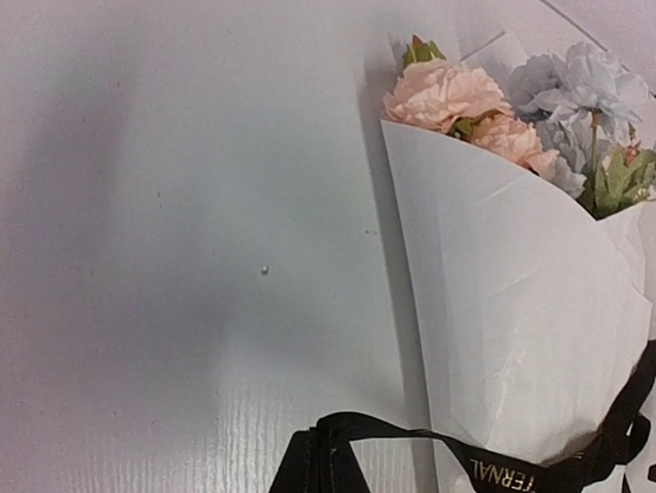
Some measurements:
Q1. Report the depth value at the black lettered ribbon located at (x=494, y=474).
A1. Close to 6.9 in.

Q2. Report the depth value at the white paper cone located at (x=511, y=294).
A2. Close to 7.1 in.

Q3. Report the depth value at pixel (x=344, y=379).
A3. Close to 7.8 in.

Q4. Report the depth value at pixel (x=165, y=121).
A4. Close to 7.3 in.

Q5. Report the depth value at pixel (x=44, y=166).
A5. Close to 6.1 in.

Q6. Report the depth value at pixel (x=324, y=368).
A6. Close to 7.7 in.

